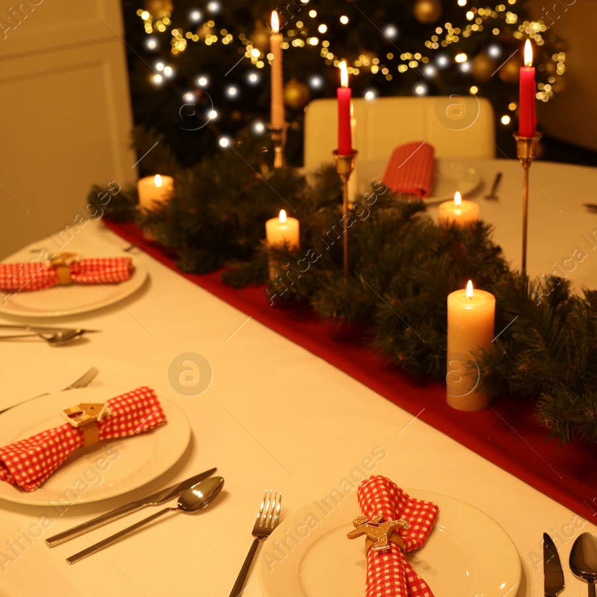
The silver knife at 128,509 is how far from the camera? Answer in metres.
Approximately 1.50 metres.
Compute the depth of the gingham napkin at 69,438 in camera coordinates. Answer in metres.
Approximately 1.56 metres.
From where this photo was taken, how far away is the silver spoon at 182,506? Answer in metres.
Approximately 1.50 metres.
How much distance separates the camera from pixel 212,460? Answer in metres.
Approximately 1.59 metres.
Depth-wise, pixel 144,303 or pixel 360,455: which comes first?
Pixel 360,455.
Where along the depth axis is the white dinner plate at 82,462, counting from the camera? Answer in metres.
Approximately 1.57 metres.
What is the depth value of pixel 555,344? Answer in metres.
Approximately 1.58 metres.
